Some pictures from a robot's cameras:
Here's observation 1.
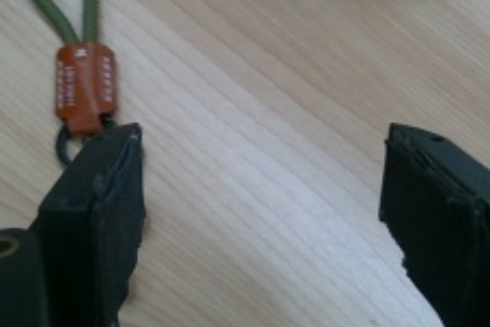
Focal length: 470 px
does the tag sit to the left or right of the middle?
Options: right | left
left
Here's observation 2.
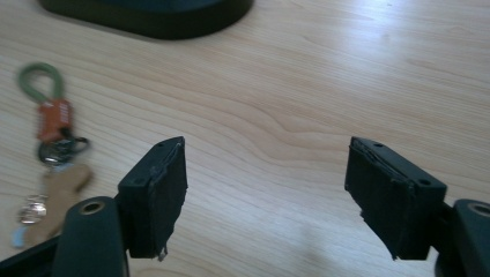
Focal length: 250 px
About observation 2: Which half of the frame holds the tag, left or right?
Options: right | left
left
